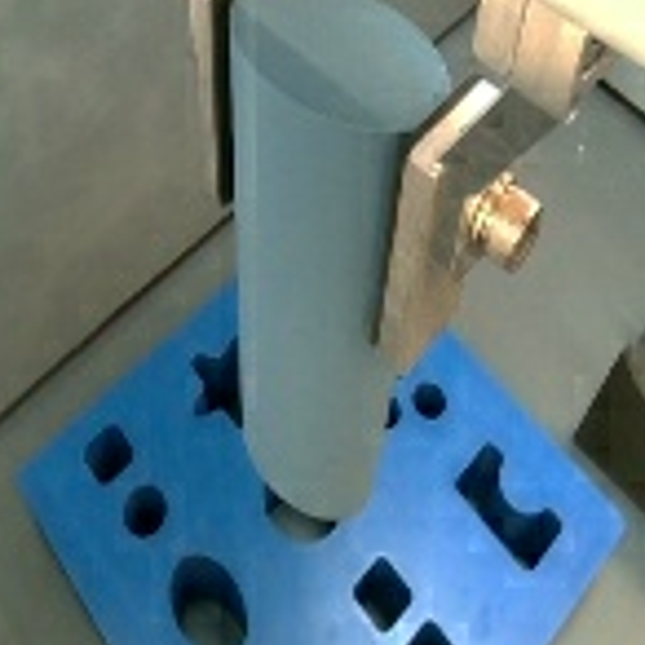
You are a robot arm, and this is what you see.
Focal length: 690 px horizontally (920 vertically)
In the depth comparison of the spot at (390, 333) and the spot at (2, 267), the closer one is the spot at (390, 333).
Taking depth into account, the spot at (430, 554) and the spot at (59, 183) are 0.280 meters apart.
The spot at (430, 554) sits 0.348 meters from the camera.
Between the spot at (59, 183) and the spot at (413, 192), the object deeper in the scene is the spot at (59, 183).
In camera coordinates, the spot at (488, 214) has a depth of 0.125 meters.
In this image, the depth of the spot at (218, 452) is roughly 0.365 meters.
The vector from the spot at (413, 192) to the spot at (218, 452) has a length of 0.260 meters.
